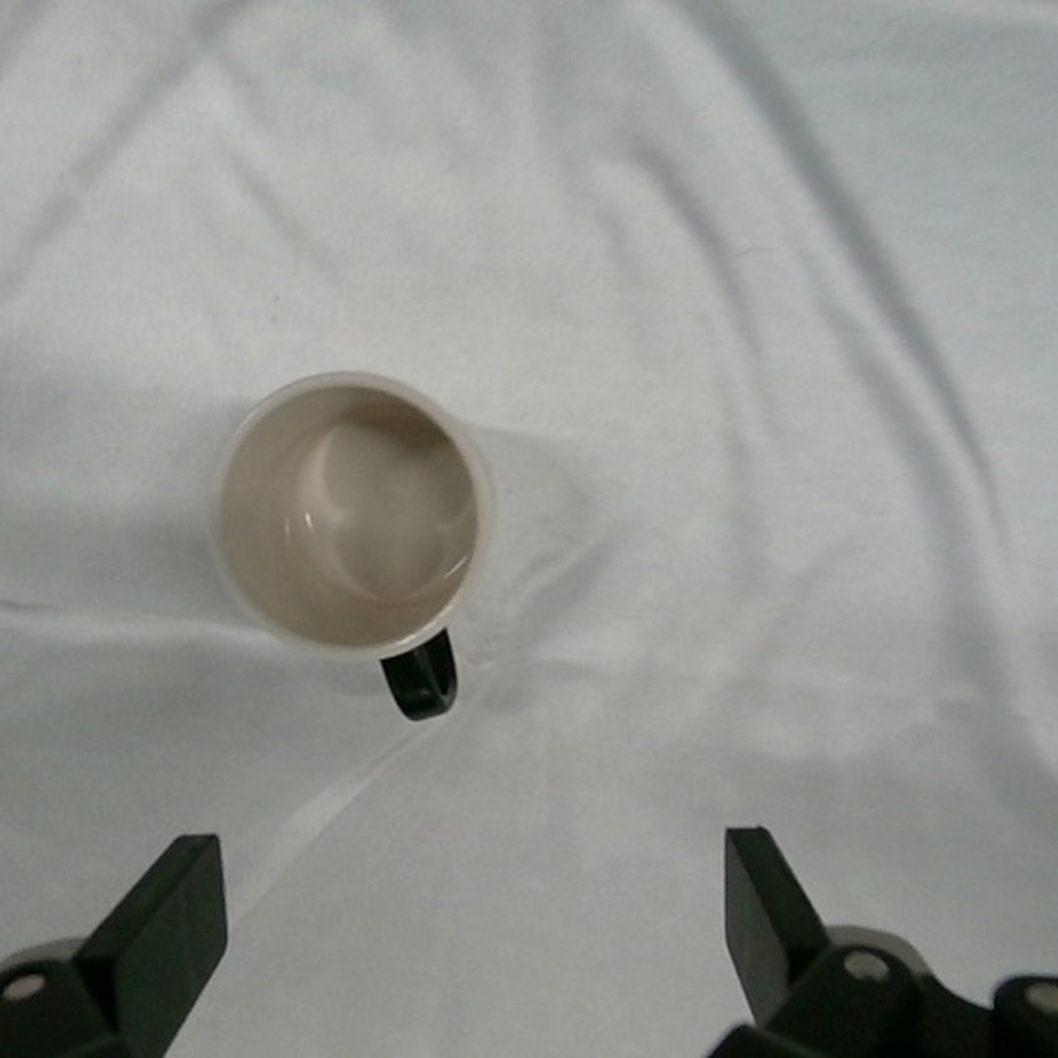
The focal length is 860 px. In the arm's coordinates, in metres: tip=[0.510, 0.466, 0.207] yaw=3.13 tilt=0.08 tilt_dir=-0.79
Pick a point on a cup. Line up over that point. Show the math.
Cup: at (355, 505)
Going straight down, the gripper lands at: (530, 642)
Gap right in the picture ~ -0.073 m
Gap up in the picture ~ 0.059 m
Picture right, in the arm's axes = (cos(yaw), sin(yaw)) = (cos(3.13), sin(3.13)) = (-1.000, 0.012)
Picture up, in the arm's axes = (-sin(yaw), cos(yaw)) = (-0.012, -1.000)
Move = gap right * picture right + gap up * picture up = -0.073 * (-1.000, 0.012) + 0.059 * (-0.012, -1.000) = (0.072, -0.060) m
Goal = tip + move = (0.510, 0.466) + (0.072, -0.060) = (0.582, 0.406) m
Distance to move = sqrt(0.072**2 + (-0.060)**2) = 0.094 m
Lined up to begin with (within 0.02 m)? 0.094 >= 0.02, so no
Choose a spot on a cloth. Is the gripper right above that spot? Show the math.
Cloth: at (821, 309)
Going straight down, the gripper lands at: (530, 642)
Gap right in the picture ~ 0.121 m
Gap up in the picture ~ 0.138 m
Picture right, in the arm's axes = (cos(yaw), sin(yaw)) = (cos(3.13), sin(3.13)) = (-1.000, 0.012)
Picture up, in the arm's axes = (-sin(yaw), cos(yaw)) = (-0.012, -1.000)
Move = gap right * picture right + gap up * picture up = 0.121 * (-1.000, 0.012) + 0.138 * (-0.012, -1.000) = (-0.123, -0.137) m
Goal = tip + move = (0.510, 0.466) + (-0.123, -0.137) = (0.387, 0.329) m
Distance to move = sqrt((-0.123)**2 + (-0.137)**2) = 0.184 m
Lined up (within 0.02 m)? 0.184 >= 0.02, so no
